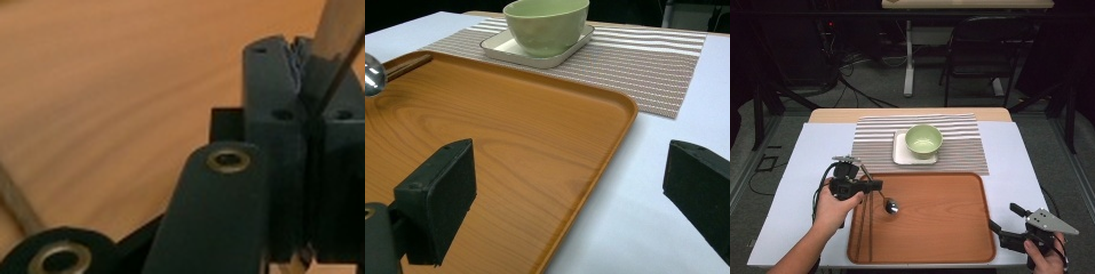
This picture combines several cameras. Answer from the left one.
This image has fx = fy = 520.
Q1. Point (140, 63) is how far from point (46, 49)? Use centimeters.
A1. About 3.4 cm apart.

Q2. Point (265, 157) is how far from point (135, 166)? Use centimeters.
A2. About 12.2 cm apart.

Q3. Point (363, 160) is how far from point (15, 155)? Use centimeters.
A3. About 13.2 cm apart.

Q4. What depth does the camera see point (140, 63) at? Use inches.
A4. Roughly 8.1 in from the viewpoint.

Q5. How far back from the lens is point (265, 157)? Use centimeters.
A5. That's 7.5 cm.

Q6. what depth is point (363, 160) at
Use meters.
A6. Estimated at 0.081 m.

